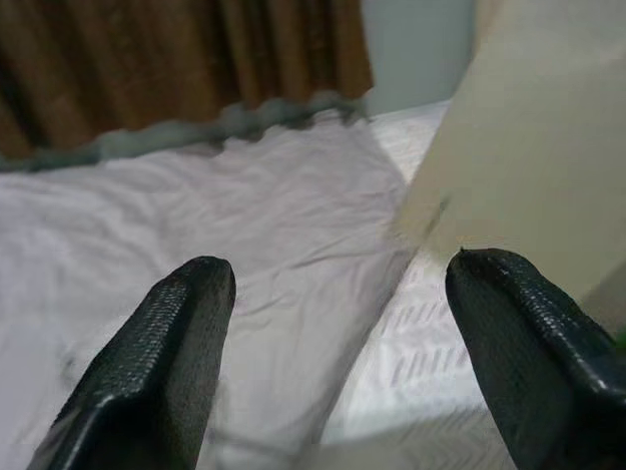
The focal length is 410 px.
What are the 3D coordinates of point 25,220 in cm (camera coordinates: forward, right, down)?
(90.3, -64.4, -3.2)

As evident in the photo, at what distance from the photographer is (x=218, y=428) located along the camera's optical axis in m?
0.415

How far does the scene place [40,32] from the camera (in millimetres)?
958

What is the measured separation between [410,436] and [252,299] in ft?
0.851

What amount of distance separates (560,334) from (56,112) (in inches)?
48.20

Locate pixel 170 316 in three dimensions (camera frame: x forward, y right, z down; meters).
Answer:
(0.069, -0.024, 0.014)

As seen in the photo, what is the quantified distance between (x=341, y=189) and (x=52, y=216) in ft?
2.130

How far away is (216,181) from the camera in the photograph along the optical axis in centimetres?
95.4

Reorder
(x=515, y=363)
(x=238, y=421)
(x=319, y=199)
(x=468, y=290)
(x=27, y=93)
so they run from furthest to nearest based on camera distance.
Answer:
(x=27, y=93)
(x=319, y=199)
(x=238, y=421)
(x=468, y=290)
(x=515, y=363)

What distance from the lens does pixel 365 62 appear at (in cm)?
107.6

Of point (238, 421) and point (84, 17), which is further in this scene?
point (84, 17)

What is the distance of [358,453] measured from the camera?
18.01 inches

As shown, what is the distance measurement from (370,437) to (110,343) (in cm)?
44.9

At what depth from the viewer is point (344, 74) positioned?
106.3 cm

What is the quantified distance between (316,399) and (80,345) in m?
0.296

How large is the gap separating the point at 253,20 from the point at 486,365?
3.554 feet

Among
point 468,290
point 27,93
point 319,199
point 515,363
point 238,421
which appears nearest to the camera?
point 515,363

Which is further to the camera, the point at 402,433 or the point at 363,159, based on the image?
the point at 363,159

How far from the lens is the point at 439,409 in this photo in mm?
451

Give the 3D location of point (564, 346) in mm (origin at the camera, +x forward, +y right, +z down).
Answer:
(61, 38, 17)

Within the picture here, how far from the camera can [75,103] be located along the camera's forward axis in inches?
41.20

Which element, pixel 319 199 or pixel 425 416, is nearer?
pixel 425 416

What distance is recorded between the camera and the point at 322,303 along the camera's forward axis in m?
0.533
